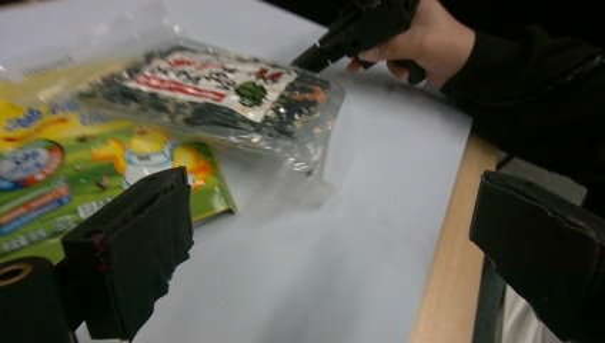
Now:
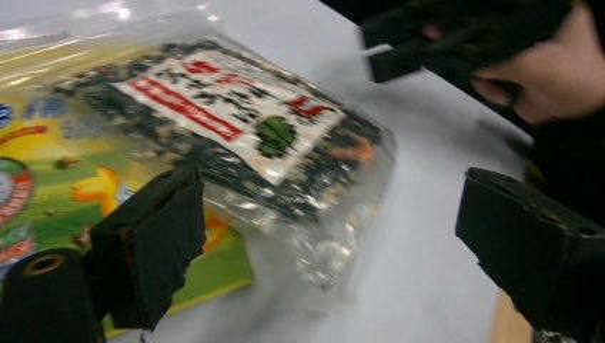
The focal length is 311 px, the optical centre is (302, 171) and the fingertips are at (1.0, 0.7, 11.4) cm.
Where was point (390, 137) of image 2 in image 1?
[336, 85]
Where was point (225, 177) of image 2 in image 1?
[224, 121]
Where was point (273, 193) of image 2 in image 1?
[259, 126]
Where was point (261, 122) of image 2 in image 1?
[238, 87]
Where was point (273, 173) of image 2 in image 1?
[255, 115]
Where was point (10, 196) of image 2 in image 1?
[48, 161]
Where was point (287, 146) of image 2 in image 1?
[262, 98]
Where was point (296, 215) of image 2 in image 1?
[278, 135]
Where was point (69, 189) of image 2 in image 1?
[89, 154]
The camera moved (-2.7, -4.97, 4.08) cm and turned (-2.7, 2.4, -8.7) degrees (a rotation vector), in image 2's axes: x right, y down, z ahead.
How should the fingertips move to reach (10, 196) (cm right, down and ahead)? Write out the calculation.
Same point in image 1: (48, 161)
Lens distortion: small
With the camera's turn undone = (48, 161) rotated by (2.7, -2.4, 8.7) degrees = (30, 105)
Shift in y = 105 - 196 = -91 px
Pixels from centre = 105 - 171 = -66 px
Depth = (focal length * move down - pixels from centre * move ahead) / shift = (311 * (-4.97) - (-66) * 4.08) / (-91) = (-1545.67 - (-269.28)) / (-91) = -1276.39 / (-91) = 14.0 cm
Right of the camera ~ -13.3 cm
Down from the camera ~ 1.1 cm
From the fingertips = (right, down, depth) - fingertips = (-13.3, 1.1, 14.0) - (1.0, 0.7, 11.4) = (-14.3, 0.4, 2.6) cm
Would the fingertips close on that exact spot? no
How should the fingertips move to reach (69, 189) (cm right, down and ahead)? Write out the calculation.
Same point in image 1: (89, 154)
Lens distortion: small
With the camera's turn undone = (89, 154) rotated by (2.7, -2.4, 8.7) degrees = (74, 104)
Shift in y = 104 - 189 = -85 px
Pixels from centre = 104 - 171 = -67 px
Depth = (focal length * move down - pixels from centre * move ahead) / shift = (311 * (-4.97) - (-67) * 4.08) / (-85) = (-1545.67 - (-273.36)) / (-85) = -1272.31 / (-85) = 15.0 cm
Right of the camera ~ -11.4 cm
Down from the camera ~ 0.9 cm
From the fingertips = (right, down, depth) - fingertips = (-11.4, 0.9, 15.0) - (1.0, 0.7, 11.4) = (-12.4, 0.2, 3.6) cm
Would the fingertips close on that exact spot? no
